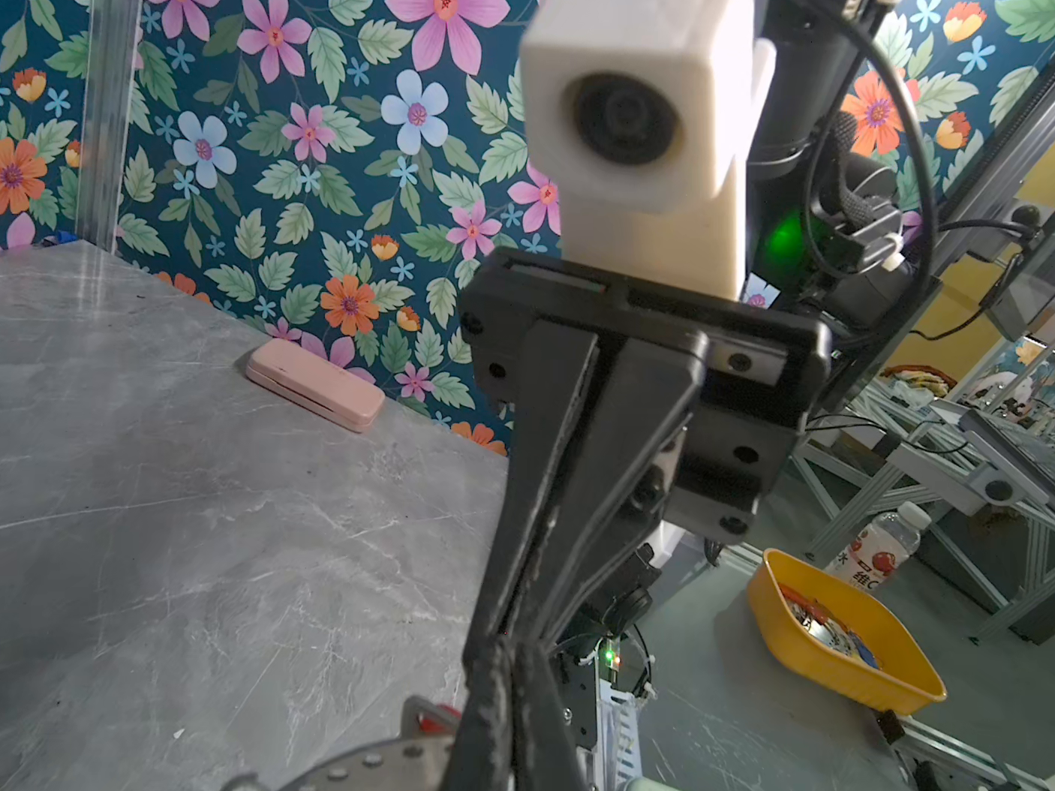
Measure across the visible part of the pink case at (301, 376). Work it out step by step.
True size ≈ 16.6 cm
Edges: (254, 352), (376, 415)
Apparent size = √((376 - 254)² + (415 - 352)²) = 137 px
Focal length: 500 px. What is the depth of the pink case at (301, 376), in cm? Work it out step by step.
Distance from the camera = focal length · true size / apparent size = 500 · 16.6 / 137 = 60.6 cm
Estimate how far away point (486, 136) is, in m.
0.642
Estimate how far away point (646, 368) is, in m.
0.125
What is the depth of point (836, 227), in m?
0.217
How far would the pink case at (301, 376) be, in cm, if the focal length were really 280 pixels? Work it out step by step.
Distance from the camera = focal length · true size / apparent size = 280 · 16.6 / 137 = 33.9 cm
